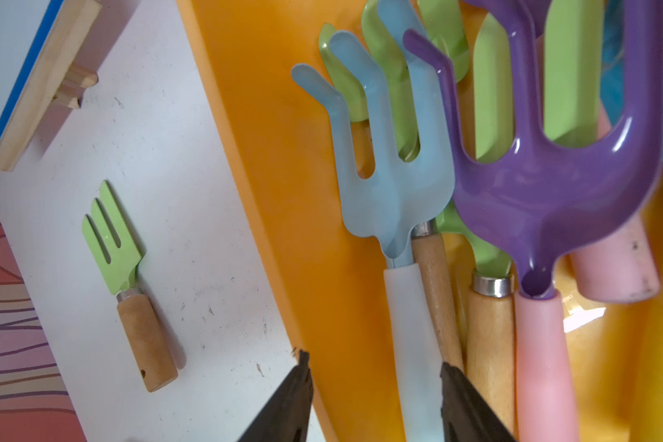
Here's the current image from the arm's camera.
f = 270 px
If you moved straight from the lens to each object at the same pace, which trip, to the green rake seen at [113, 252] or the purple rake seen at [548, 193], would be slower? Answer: the green rake
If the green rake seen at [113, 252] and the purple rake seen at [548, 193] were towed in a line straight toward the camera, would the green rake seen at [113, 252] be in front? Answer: no
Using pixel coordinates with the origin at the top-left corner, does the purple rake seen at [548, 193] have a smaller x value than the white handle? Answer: no
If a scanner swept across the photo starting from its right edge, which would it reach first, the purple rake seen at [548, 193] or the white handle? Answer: the purple rake
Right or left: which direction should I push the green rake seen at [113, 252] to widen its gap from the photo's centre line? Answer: left
